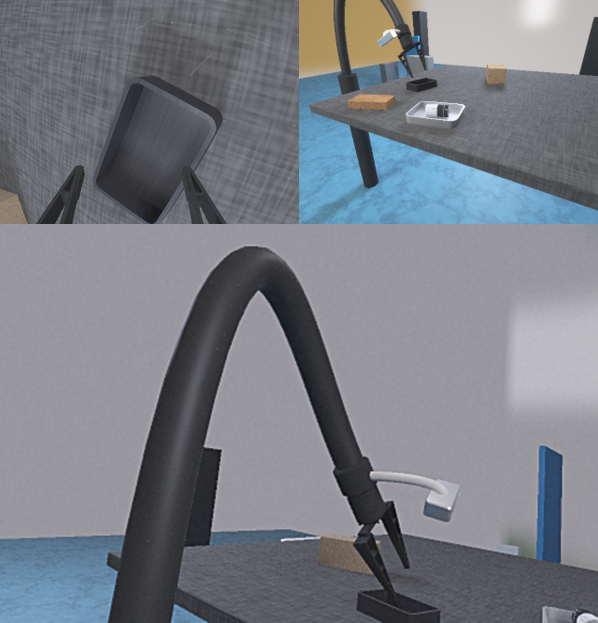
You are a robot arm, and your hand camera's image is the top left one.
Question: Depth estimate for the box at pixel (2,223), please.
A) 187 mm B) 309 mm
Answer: B

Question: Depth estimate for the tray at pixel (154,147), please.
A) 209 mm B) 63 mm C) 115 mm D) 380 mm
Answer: A

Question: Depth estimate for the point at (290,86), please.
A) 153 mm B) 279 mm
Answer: A

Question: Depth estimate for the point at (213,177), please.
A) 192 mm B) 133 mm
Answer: A

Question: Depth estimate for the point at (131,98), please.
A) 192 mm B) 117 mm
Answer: A

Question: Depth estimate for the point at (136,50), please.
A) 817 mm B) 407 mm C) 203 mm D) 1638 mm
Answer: C

